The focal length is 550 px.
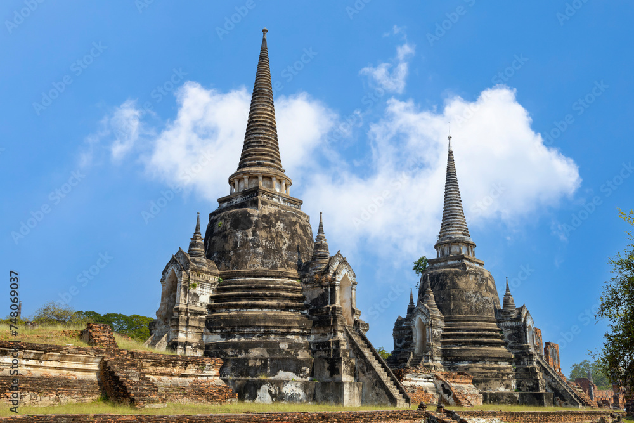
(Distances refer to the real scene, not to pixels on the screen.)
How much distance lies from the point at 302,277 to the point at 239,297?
3.01 meters

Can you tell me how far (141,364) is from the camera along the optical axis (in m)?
18.1

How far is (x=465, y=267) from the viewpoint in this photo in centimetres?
3600

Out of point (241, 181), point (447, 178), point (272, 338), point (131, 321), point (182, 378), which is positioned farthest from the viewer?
point (131, 321)

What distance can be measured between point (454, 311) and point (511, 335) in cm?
396

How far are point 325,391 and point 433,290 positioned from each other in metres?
16.3

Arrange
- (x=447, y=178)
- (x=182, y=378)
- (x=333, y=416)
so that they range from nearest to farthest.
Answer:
(x=333, y=416) < (x=182, y=378) < (x=447, y=178)

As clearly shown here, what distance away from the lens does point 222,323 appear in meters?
23.7

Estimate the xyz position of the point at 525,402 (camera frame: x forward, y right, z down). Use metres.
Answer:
(32.47, 12.26, 11.20)

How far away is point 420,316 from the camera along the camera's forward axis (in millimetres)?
33094

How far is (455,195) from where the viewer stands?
3909cm

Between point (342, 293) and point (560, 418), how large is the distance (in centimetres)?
1189

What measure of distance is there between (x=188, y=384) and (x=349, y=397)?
617cm

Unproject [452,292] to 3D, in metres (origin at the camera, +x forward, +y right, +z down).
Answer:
(35.22, 8.66, 5.13)

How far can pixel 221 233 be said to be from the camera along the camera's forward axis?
2702 centimetres

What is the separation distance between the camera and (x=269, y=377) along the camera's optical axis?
22.1 metres

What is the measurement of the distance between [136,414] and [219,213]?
1556 cm

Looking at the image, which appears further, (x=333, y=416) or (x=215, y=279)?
(x=215, y=279)

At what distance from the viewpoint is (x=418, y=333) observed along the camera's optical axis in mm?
33281

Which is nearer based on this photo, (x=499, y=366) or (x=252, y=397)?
(x=252, y=397)

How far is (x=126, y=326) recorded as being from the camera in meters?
49.7

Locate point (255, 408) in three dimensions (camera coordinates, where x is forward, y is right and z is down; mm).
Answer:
(17297, -1913, 6164)
